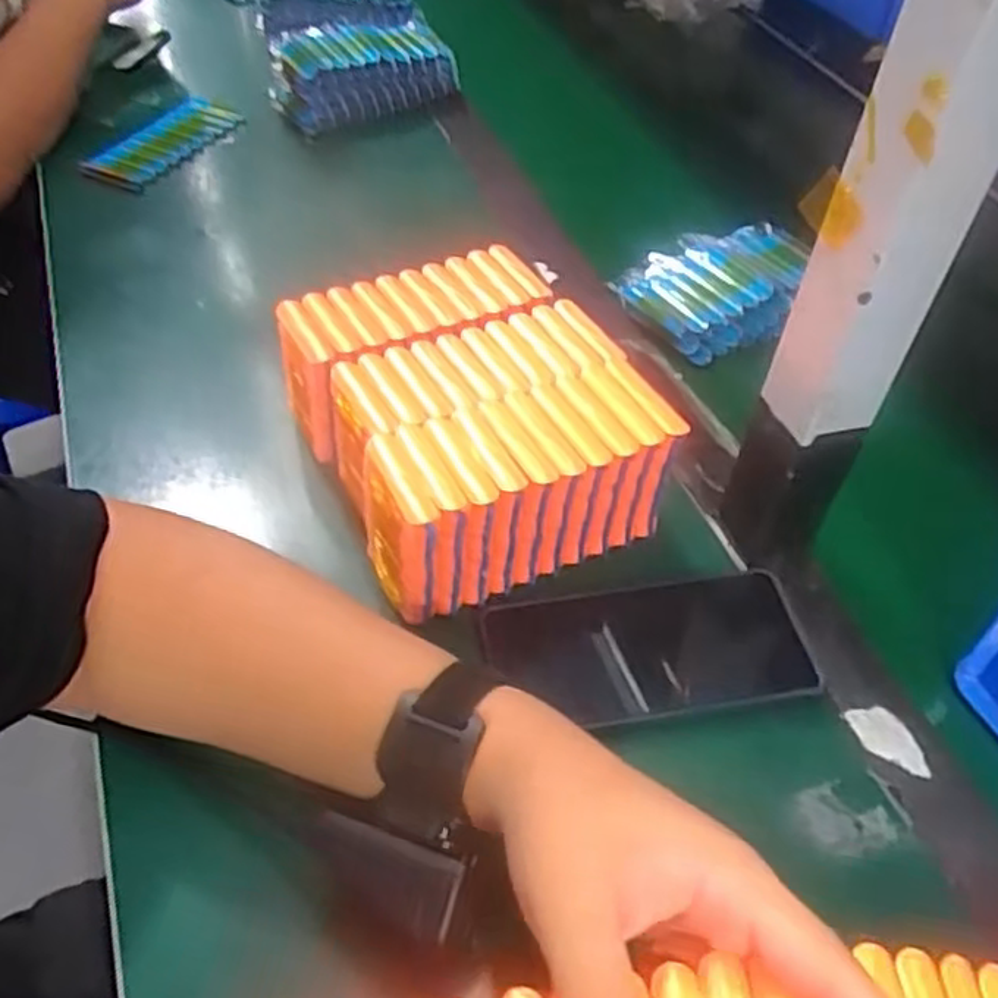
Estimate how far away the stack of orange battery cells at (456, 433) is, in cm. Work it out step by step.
Edges: (367, 554), (687, 425)
Physical size ≈ 19.8 cm
Size in pixels = √((687 - 367)² + (554 - 425)²) = 345 px
Focal length ≈ 940 px
Distance = focal length × physical size / size in pixels = 940 × 19.8 / 345 = 53.9 cm
